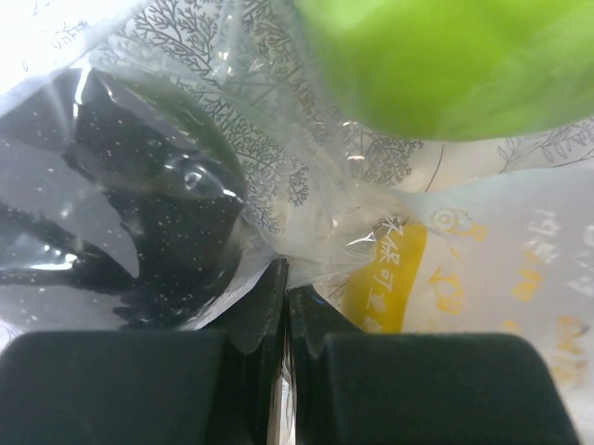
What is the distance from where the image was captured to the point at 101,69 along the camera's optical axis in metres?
0.102

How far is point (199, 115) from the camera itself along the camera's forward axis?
11.4 centimetres

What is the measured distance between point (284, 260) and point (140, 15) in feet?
0.301

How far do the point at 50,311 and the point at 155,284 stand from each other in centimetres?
3.8

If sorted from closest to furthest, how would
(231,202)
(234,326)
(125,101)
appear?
(234,326) < (125,101) < (231,202)

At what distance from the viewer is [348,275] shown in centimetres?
14.6

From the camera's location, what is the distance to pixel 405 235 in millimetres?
137

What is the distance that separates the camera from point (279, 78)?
0.113 meters

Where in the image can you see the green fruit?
(445,65)

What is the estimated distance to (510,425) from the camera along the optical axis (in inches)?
1.13

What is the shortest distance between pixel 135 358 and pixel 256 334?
1.82 inches

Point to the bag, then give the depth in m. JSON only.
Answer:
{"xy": [307, 185], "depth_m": 0.131}

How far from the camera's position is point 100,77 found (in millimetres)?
103

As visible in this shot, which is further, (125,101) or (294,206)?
(294,206)

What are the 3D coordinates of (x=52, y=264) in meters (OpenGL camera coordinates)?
(-0.079, -0.013, -0.120)

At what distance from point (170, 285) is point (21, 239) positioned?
0.049 meters

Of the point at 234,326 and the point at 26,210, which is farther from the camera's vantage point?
the point at 26,210

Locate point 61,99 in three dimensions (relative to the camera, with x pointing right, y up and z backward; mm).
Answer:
(-65, 36, -103)

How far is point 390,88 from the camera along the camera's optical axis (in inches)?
4.53
